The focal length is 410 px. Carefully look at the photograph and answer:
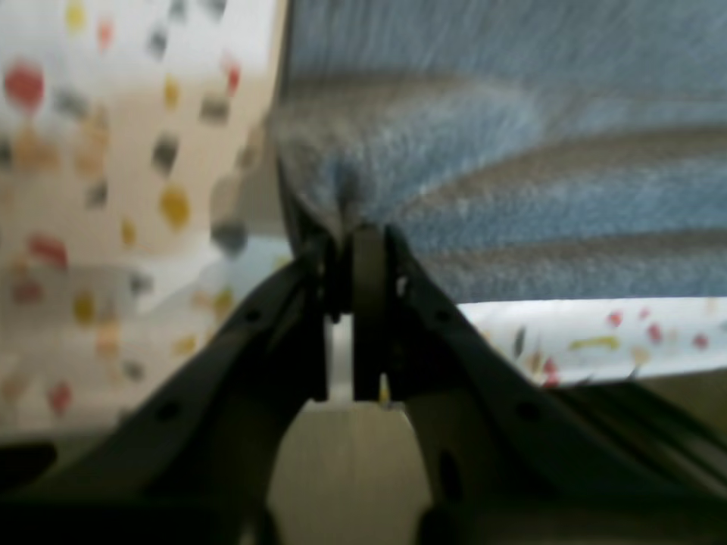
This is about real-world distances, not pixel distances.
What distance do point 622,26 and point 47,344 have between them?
0.259 m

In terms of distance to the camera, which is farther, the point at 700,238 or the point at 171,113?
the point at 700,238

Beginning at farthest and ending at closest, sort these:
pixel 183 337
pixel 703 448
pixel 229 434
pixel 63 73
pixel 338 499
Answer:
pixel 338 499 → pixel 703 448 → pixel 183 337 → pixel 63 73 → pixel 229 434

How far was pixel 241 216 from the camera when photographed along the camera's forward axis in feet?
0.534

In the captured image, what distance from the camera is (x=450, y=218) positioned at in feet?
0.527

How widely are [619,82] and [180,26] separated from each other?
17.3cm

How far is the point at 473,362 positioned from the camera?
0.072m

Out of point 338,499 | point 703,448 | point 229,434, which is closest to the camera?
point 229,434

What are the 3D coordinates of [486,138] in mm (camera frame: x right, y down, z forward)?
(47, -51, 160)

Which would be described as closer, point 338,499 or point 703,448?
point 703,448

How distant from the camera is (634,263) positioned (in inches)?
7.28

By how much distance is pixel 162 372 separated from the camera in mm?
165

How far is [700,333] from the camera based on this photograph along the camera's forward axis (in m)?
0.213

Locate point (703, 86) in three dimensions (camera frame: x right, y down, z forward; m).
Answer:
(0.146, -0.080, 0.179)

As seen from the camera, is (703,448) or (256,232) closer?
(256,232)

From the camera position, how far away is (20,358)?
0.153 meters

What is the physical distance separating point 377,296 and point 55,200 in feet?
0.424

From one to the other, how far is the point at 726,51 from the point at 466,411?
0.209 m

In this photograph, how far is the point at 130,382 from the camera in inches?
6.34

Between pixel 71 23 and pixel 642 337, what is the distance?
0.897ft

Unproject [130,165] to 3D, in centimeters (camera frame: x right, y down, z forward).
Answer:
(-8.6, -4.0, 14.9)

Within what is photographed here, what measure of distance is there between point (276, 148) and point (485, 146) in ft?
0.264

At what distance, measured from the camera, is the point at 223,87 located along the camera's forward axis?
5.87 inches
